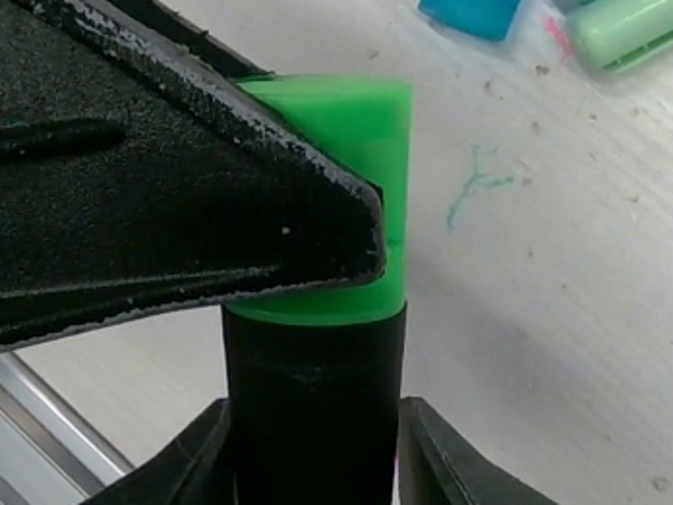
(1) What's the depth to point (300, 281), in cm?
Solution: 10 cm, roughly.
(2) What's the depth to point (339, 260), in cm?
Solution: Its depth is about 10 cm.
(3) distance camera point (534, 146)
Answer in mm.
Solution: Point (534, 146) sits about 222 mm away.
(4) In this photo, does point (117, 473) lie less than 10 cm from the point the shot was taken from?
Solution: no
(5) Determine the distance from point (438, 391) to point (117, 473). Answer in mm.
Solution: Straight line: 120 mm.
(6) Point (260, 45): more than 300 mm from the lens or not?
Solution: no
